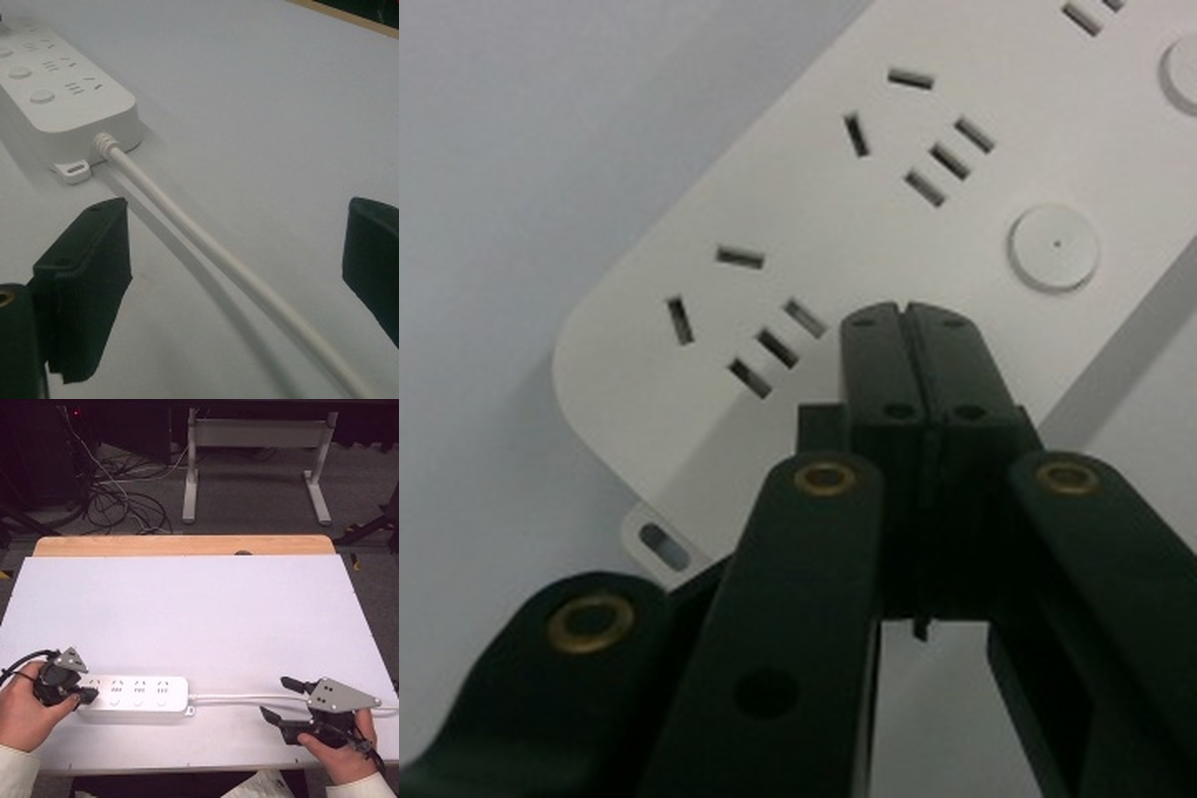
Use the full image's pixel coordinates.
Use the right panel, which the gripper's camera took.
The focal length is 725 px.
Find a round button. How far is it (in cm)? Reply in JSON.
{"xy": [1055, 247], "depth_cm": 11.7}
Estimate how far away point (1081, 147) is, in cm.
12.2
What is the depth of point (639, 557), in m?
0.13
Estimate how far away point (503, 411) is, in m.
0.14
